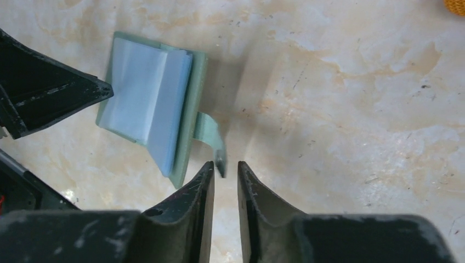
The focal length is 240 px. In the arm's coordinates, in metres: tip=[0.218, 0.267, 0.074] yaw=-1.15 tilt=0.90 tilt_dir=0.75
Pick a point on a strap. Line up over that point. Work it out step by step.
Strap: at (210, 131)
Going straight down, the gripper lands at: (254, 154)
Offset right in the picture ≈ -0.021 m
Offset up in the picture ≈ 0.021 m
Picture right, in the arm's axes = (cos(yaw), sin(yaw)) = (cos(-1.15), sin(-1.15)) = (0.408, -0.913)
Picture up, in the arm's axes = (-sin(yaw), cos(yaw)) = (0.913, 0.408)
Move = offset right × picture right + offset up × picture up = -0.021 × (0.408, -0.913) + 0.021 × (0.913, 0.408) = (0.011, 0.028) m
New position = tip + move = (0.218, 0.267) + (0.011, 0.028) = (0.229, 0.295) m
Distance to move = √(0.011² + 0.028²) = 0.030 m
Lined up to begin with (within 0.02 m)? 0.030 ≥ 0.02, so no
